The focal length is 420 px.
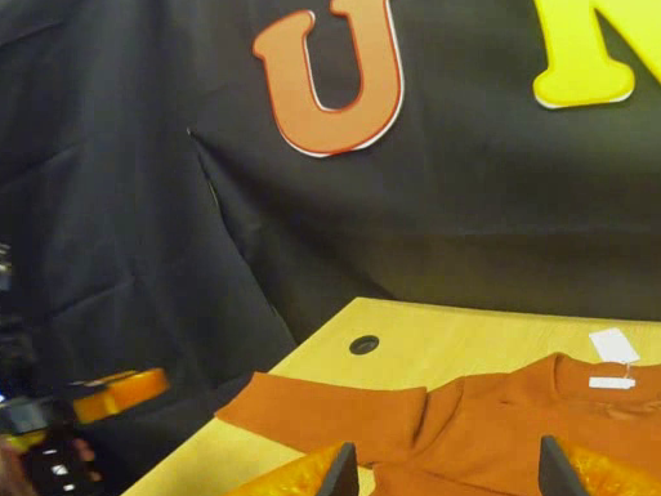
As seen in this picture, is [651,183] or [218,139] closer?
[651,183]

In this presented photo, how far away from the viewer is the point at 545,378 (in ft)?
1.463

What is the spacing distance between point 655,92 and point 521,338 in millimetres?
458

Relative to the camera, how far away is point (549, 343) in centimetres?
53.8

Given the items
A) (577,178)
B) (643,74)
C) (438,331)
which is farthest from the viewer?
(438,331)

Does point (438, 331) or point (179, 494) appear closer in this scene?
point (179, 494)

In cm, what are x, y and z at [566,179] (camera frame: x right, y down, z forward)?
(30.9, -11.1, 48.1)

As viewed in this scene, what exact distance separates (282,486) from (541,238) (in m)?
0.557

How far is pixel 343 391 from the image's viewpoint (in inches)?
23.62

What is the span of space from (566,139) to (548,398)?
38.2 cm

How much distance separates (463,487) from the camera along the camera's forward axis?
348 millimetres

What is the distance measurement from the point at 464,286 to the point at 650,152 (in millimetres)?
408

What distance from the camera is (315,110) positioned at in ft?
2.269

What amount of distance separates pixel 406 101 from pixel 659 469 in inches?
25.52

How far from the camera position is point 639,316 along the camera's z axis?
1.604 feet

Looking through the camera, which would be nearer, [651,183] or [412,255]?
[651,183]

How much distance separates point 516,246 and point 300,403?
0.438m

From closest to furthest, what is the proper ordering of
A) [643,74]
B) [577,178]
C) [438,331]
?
[643,74]
[577,178]
[438,331]

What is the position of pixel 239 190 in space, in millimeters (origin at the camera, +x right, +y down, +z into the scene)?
(-203, -141, 877)

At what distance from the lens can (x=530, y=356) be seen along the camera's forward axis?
0.529 meters

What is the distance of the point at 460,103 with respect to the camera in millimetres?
552

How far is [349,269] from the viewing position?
86.4cm

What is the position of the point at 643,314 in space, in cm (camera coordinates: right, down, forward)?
(46.6, 11.2, 48.3)
